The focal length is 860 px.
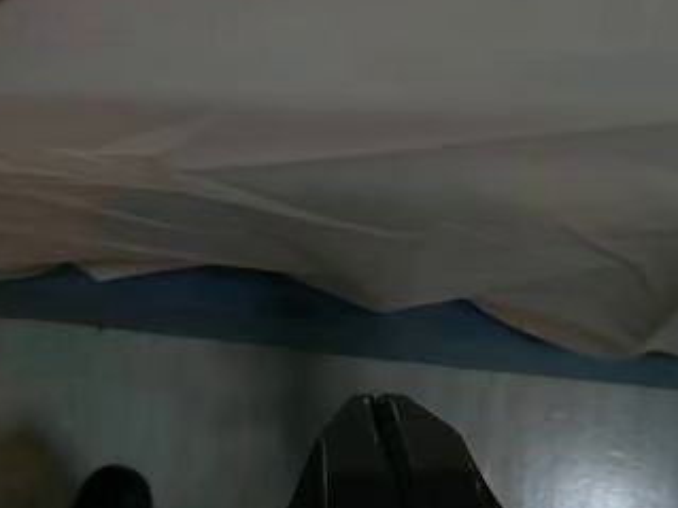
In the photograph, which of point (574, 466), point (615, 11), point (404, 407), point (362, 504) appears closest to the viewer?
point (362, 504)

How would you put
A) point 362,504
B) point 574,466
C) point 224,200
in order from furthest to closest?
point 574,466 > point 224,200 > point 362,504

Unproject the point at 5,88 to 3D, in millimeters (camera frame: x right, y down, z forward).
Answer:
(-110, -54, 283)

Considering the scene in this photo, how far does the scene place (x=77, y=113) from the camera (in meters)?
0.283

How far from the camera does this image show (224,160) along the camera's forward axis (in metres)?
0.284

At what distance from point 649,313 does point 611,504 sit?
1.210ft

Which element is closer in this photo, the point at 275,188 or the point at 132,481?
the point at 275,188

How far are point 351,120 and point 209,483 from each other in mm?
508

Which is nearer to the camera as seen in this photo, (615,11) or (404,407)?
(404,407)

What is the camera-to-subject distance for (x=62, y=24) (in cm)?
27.9

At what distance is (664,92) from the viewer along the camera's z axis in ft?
0.827

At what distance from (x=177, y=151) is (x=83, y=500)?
19.21 inches

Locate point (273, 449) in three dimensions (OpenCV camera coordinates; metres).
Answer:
(-0.055, 0.160, 0.696)

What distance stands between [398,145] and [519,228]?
0.054m

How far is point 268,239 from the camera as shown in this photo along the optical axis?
33.6 centimetres

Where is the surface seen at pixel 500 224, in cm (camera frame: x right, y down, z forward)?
(5.3, -1.0, 29.2)

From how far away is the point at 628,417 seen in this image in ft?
2.174

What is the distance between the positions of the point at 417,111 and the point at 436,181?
2.5 cm

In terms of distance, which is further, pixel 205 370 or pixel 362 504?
pixel 205 370

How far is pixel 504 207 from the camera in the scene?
28.2cm

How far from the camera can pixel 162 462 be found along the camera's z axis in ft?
2.366

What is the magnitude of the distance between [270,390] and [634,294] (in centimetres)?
42.2

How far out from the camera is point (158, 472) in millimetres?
721
